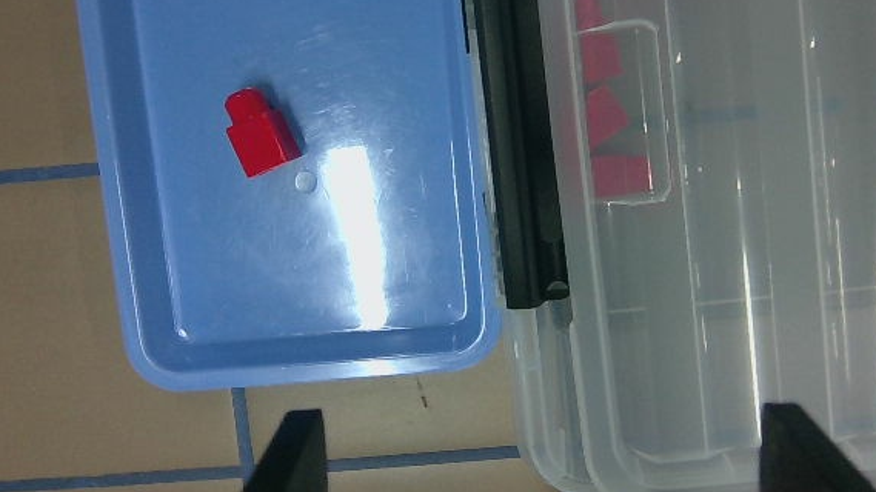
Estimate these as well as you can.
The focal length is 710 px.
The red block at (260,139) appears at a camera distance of 0.481 meters.
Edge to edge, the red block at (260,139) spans 0.038 meters.
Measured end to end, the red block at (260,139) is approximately 0.058 meters.
